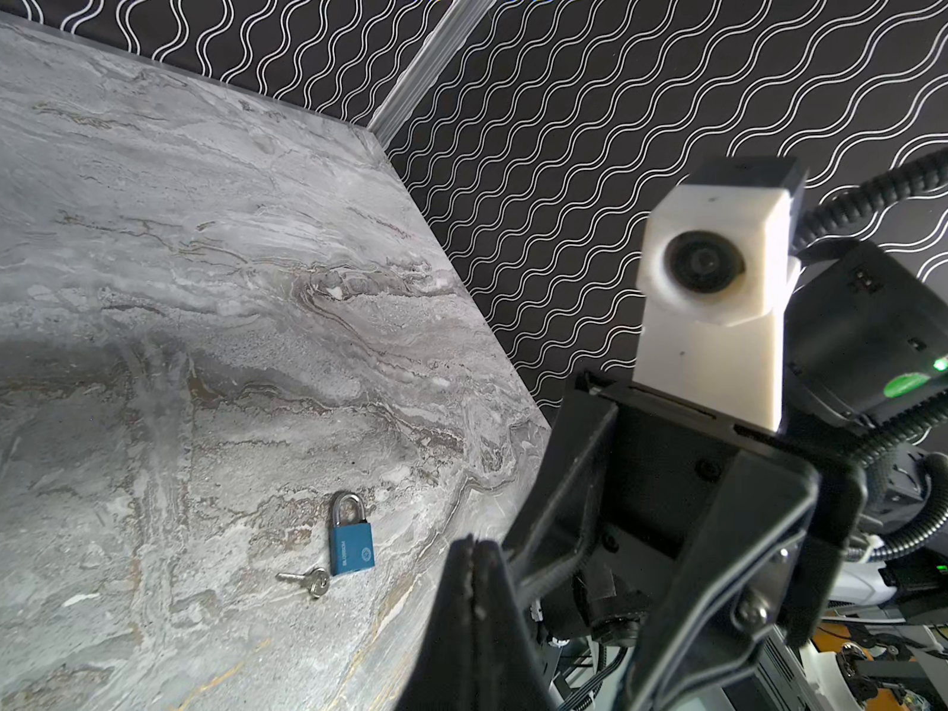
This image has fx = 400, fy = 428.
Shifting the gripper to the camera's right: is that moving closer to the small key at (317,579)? no
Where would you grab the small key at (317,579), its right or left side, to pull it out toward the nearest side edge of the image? left
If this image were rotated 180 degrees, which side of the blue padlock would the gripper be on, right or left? left
